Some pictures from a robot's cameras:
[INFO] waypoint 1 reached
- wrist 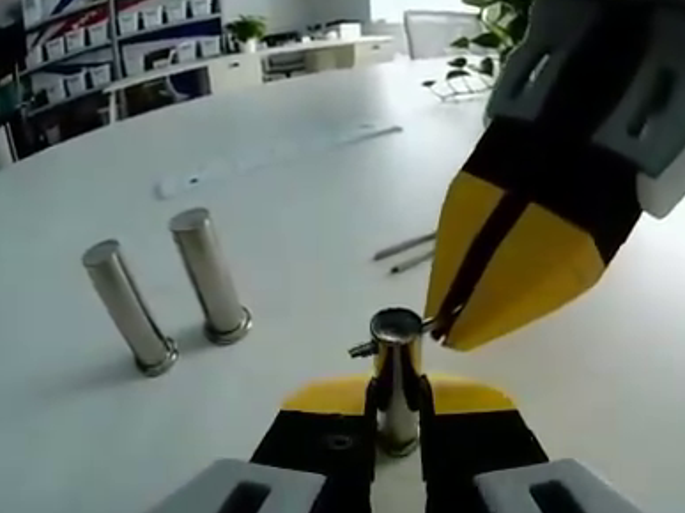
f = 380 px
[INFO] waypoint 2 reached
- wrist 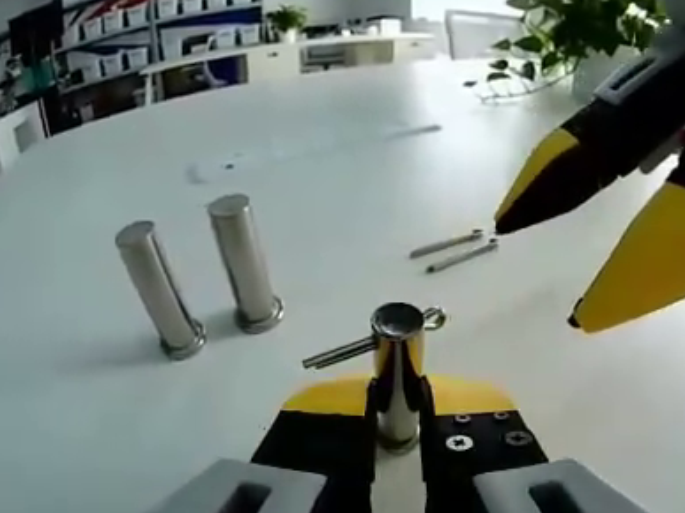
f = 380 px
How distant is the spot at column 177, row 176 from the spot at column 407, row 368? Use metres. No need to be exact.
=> 0.35
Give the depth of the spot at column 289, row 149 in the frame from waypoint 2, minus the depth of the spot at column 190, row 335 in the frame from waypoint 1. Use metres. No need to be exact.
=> 0.21
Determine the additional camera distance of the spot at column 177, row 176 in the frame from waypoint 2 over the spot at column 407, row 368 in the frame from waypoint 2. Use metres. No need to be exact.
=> 0.27
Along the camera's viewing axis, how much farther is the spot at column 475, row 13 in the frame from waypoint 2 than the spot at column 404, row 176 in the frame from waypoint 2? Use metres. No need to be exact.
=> 1.02
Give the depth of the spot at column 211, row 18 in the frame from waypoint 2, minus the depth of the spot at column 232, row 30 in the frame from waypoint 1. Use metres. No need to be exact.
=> 1.33
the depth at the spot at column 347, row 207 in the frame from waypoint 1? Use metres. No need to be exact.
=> 0.28
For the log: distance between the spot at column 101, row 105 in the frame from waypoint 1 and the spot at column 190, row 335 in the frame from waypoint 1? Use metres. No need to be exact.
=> 5.33
